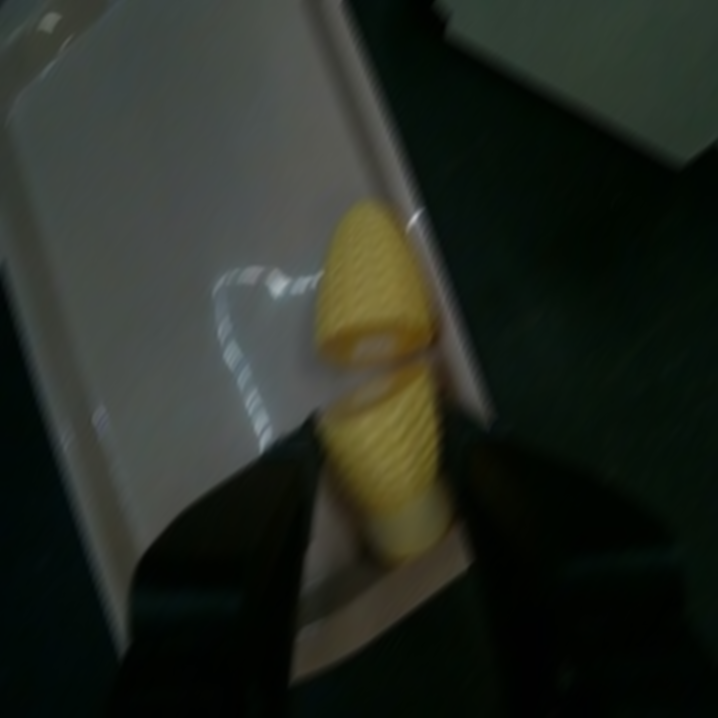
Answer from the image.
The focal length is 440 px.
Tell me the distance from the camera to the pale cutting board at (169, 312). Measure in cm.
17.4
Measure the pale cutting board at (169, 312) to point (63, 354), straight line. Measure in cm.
4.6
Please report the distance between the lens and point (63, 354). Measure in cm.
17.5
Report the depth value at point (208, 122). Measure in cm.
17.3
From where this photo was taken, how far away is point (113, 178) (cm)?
17.8
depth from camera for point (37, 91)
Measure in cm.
18.2
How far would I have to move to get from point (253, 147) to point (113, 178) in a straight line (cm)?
6.0
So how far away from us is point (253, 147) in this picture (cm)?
17.1
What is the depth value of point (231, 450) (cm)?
17.0
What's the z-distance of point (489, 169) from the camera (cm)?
16.1
